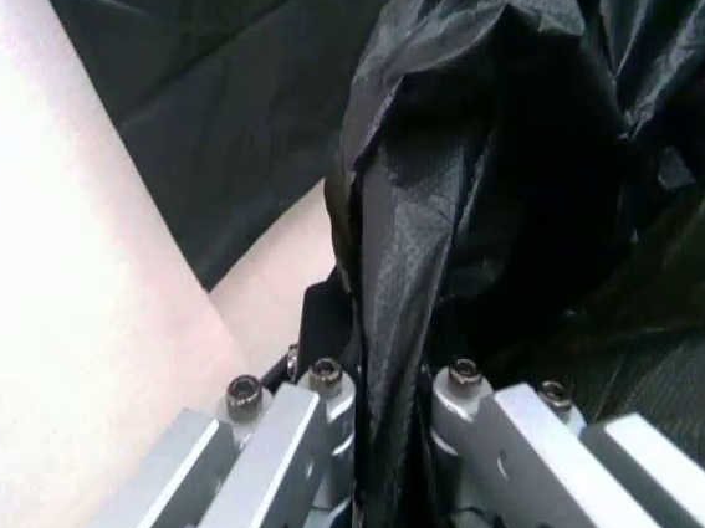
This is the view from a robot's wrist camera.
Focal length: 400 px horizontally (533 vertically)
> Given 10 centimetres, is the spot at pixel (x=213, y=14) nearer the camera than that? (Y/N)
N
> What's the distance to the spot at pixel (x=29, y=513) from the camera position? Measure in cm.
approx. 32.0 centimetres
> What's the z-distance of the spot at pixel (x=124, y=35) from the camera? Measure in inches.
approx. 9.4 inches
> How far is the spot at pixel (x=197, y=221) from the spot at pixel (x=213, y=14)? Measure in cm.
approx. 10.9 centimetres
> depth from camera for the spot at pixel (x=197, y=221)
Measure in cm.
approx. 30.2 centimetres
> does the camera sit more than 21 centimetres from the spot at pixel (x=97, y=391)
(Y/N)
Y
